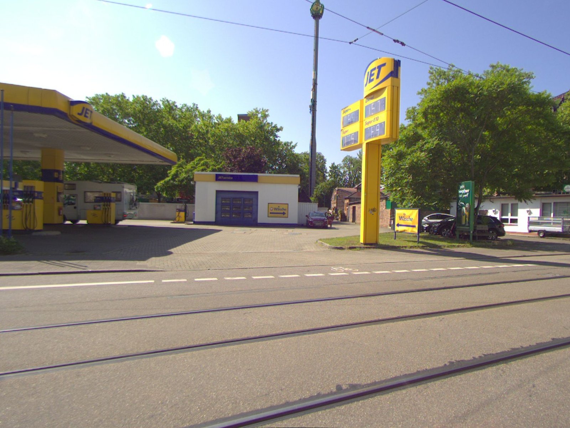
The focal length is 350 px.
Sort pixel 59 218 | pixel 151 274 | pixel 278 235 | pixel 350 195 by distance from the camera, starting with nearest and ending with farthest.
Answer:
pixel 151 274 < pixel 278 235 < pixel 59 218 < pixel 350 195

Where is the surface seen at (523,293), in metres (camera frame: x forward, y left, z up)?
(7.01, -4.91, -1.56)

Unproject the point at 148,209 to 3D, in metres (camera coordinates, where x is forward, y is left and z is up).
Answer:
(44.10, 16.91, 0.49)

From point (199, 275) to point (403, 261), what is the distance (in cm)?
690

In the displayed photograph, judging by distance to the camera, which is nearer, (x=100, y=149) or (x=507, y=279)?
(x=507, y=279)

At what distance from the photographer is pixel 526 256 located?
13.9 metres

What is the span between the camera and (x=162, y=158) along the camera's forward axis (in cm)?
2558

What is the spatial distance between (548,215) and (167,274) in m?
31.2

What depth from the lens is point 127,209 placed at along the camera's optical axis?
83.9ft

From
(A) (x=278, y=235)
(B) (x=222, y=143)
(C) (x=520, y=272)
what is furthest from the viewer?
(B) (x=222, y=143)

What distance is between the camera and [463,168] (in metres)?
20.7

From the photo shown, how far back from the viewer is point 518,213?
29.8 m

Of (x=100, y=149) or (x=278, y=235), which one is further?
(x=100, y=149)

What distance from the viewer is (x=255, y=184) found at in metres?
31.6

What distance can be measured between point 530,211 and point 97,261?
32.2 metres

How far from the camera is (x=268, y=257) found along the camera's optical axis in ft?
38.9

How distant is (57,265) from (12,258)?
1778 mm

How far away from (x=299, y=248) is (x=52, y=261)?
817 centimetres

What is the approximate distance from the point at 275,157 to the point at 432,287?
166ft

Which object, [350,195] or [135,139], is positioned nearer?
[135,139]

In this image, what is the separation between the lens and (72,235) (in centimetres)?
1564

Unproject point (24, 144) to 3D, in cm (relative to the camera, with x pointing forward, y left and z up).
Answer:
(2320, 1667, 423)

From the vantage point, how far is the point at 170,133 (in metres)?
53.9
